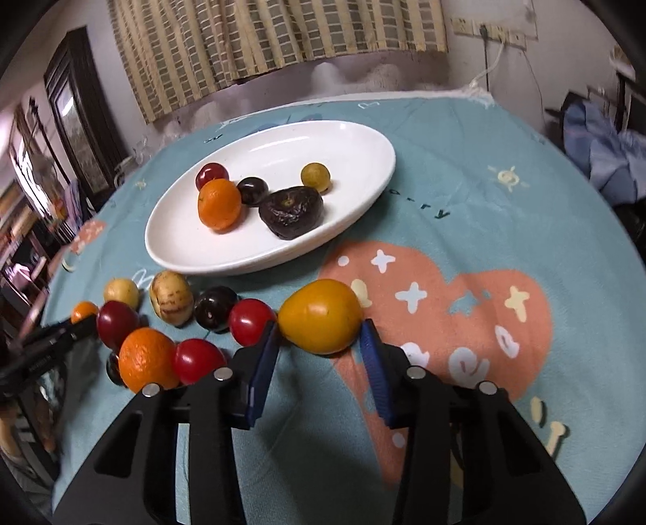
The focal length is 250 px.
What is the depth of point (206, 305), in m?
0.136
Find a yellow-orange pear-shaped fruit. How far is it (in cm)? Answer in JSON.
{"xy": [319, 317], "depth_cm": 10.9}
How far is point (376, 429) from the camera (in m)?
0.091
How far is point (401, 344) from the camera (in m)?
0.116
